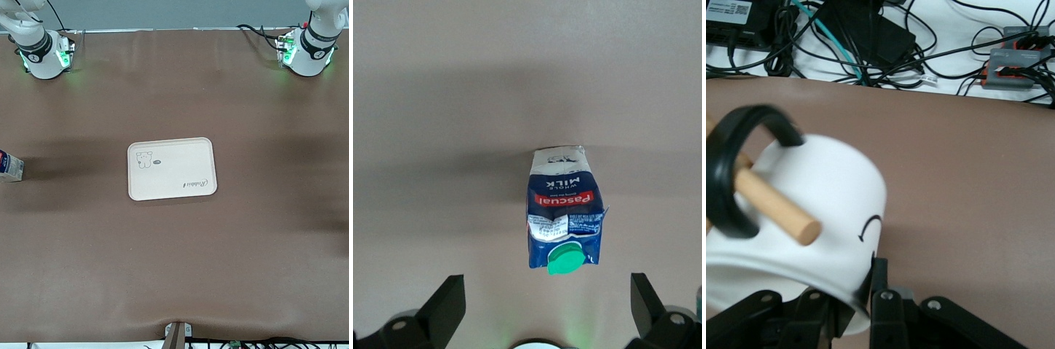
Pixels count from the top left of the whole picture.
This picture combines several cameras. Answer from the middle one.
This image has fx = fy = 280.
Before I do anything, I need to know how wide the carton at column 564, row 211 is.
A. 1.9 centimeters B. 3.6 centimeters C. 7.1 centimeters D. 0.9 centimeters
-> C.
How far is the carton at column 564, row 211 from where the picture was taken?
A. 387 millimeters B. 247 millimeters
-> B.
